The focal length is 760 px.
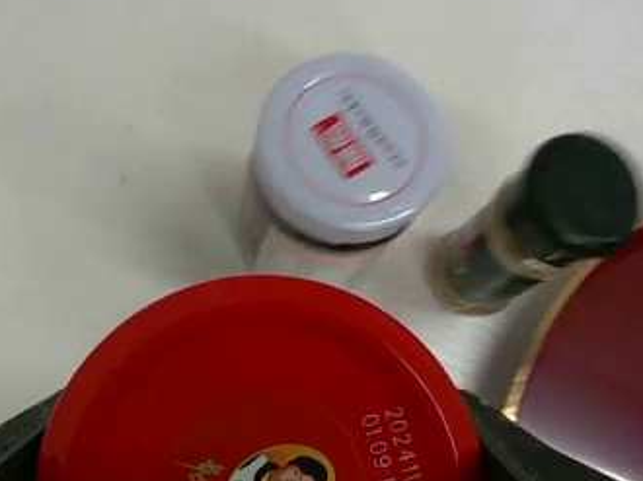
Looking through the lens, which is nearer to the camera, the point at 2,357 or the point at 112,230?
the point at 2,357

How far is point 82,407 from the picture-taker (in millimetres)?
107

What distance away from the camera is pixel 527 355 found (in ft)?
1.006

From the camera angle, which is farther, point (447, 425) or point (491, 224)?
point (491, 224)

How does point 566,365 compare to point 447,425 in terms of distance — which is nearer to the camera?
point 447,425

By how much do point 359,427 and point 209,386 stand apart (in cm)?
2.3

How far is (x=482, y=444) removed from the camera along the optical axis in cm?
11.5

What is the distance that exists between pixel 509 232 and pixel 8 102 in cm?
21.7

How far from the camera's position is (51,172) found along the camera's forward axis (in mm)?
323

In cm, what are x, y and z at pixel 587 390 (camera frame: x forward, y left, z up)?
(33.3, -11.7, -6.6)

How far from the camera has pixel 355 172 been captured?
0.795 ft

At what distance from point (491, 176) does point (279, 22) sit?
0.397 feet

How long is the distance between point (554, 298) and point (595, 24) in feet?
0.473

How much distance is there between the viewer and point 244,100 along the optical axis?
1.142ft

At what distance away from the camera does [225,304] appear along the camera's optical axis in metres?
0.112

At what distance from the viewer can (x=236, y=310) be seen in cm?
11.2

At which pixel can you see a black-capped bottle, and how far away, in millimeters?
(538, 224), 242 millimeters

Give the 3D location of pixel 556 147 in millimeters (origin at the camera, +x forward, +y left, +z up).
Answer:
(247, -74, 29)

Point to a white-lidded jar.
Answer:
[347,156]
